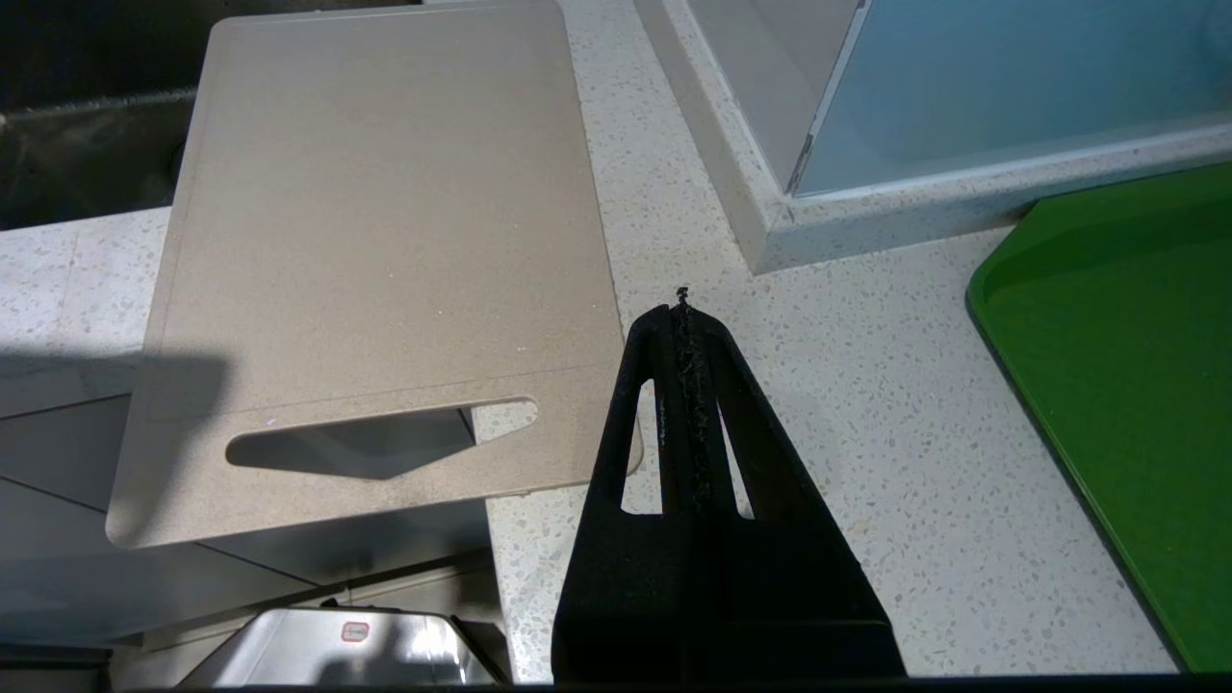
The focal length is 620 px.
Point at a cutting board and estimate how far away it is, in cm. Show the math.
Position in the image: (382, 287)
Endpoints: (156, 286), (601, 230)
Size in the image = √((601 − 156)² + (286 − 230)²) = 449 px
Real size ≈ 25.0 cm
Depth = focal length × real size / size in the image = 620 × 25.0 / 449 = 34.5 cm
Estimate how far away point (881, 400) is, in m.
0.316
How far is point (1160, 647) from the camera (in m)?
0.267
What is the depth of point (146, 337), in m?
0.327
